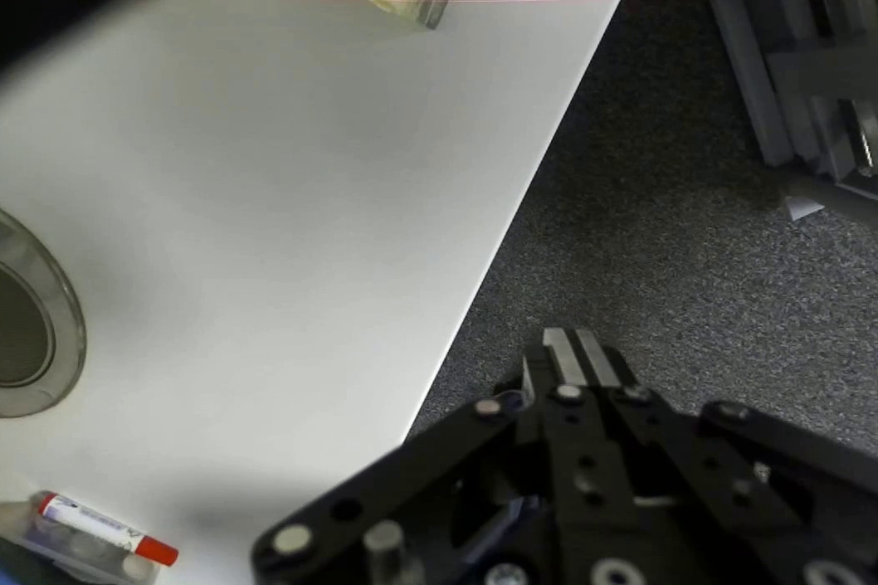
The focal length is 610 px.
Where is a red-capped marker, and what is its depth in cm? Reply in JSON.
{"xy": [58, 507], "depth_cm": 57.6}
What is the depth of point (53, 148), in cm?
45.4
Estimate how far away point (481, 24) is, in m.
0.388
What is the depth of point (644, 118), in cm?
131.5
